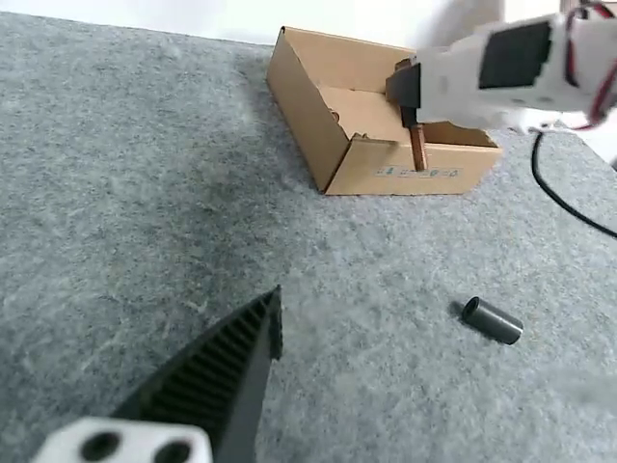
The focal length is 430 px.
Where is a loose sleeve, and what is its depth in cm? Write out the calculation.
Location: (492, 321)
Endpoints: (485, 334), (499, 308)
Span in pixels = sqrt((499 - 485)^2 + (334 - 308)^2) = 30 px
Physical span: about 1.9 cm
Distance = focal length * physical span / span in pixels = 430 * 1.9 / 30 = 27.2 cm
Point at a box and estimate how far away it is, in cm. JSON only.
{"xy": [308, 107], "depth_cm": 33.1}
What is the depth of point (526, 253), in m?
0.363
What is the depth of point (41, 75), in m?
0.299
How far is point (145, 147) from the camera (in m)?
0.290
